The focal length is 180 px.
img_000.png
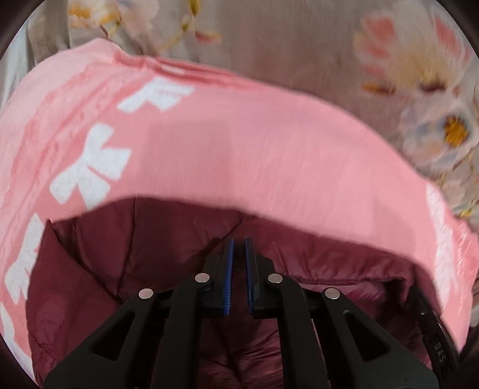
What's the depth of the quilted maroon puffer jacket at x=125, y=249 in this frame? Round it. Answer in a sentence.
Measured from the camera, the quilted maroon puffer jacket at x=125, y=249 is 4 inches away.

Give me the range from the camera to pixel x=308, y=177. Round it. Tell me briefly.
The range from the camera to pixel x=308, y=177 is 7 inches.

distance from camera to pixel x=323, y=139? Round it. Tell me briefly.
The camera sees pixel x=323, y=139 at a depth of 8 inches.

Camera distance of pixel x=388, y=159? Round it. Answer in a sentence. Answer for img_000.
The estimated depth of pixel x=388, y=159 from the camera is 9 inches.

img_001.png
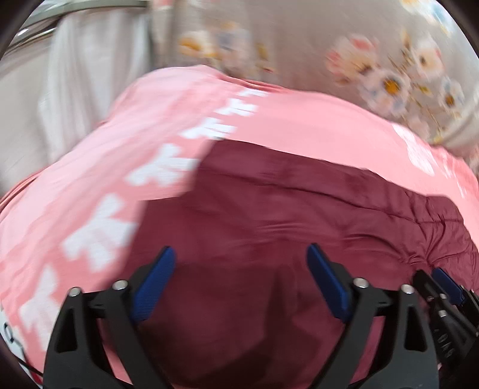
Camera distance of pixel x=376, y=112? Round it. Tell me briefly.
Measured from the camera, pixel x=376, y=112 is 20 inches away.

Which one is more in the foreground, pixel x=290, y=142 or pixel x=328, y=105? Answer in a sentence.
Between pixel x=328, y=105 and pixel x=290, y=142, the nearer to the camera turns out to be pixel x=290, y=142.

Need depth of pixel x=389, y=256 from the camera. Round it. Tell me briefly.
The picture puts pixel x=389, y=256 at a depth of 5 inches.

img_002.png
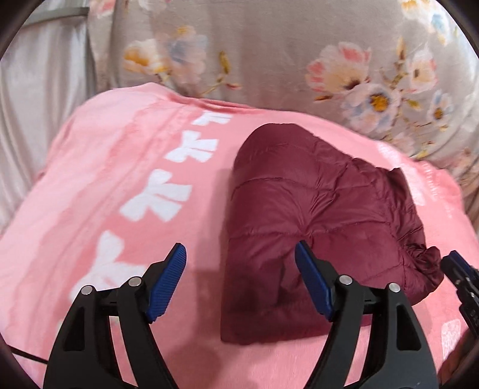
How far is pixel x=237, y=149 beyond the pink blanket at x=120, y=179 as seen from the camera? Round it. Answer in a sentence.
The difference in camera distance, pixel x=237, y=149 minus the pink blanket at x=120, y=179, is 3 inches.

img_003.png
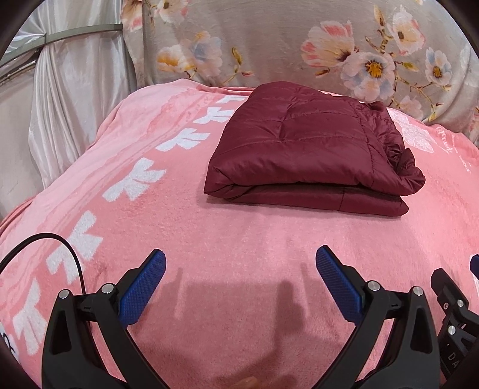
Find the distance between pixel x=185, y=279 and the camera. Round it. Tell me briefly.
The picture puts pixel x=185, y=279 at a depth of 5 inches.

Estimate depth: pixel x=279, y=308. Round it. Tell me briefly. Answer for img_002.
The picture puts pixel x=279, y=308 at a depth of 5 inches.

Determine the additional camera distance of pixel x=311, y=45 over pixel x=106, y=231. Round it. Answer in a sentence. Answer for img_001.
Pixel x=311, y=45 is more remote from the camera than pixel x=106, y=231 by 9 inches.

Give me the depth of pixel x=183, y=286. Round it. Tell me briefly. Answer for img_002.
In camera coordinates, pixel x=183, y=286 has a depth of 7 inches.

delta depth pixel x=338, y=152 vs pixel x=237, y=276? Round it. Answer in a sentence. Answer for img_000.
Pixel x=338, y=152 is farther from the camera than pixel x=237, y=276 by 4 inches.

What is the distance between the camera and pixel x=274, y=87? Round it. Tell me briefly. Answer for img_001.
Measured from the camera, pixel x=274, y=87 is 23 inches away.

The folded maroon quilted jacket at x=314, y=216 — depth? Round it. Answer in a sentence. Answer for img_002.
The z-distance from the camera to the folded maroon quilted jacket at x=314, y=216 is 7 inches.

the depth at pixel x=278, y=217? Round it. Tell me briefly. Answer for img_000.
The camera is separated from pixel x=278, y=217 by 6 inches.

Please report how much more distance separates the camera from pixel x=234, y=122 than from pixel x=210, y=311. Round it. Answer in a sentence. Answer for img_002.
Measured from the camera, pixel x=234, y=122 sits behind pixel x=210, y=311 by 11 inches.

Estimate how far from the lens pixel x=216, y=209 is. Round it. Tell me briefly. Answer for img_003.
From the lens, pixel x=216, y=209 is about 8 inches away.

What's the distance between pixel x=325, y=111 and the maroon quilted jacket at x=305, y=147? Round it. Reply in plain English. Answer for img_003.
Straight-line distance, pixel x=325, y=111 to the maroon quilted jacket at x=305, y=147: 3 inches.

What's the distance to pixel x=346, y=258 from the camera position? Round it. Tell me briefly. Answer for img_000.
By my estimate, pixel x=346, y=258 is 6 inches from the camera.

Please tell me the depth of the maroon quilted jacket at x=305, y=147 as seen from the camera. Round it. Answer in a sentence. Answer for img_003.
The camera is separated from the maroon quilted jacket at x=305, y=147 by 7 inches.

